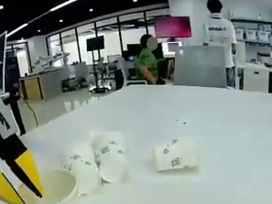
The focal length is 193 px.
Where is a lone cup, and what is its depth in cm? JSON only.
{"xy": [174, 155], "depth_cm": 33.7}
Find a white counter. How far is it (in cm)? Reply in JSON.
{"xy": [253, 165], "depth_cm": 31.7}
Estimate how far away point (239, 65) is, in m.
2.215
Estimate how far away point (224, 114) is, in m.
0.598
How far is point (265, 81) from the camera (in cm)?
194.5
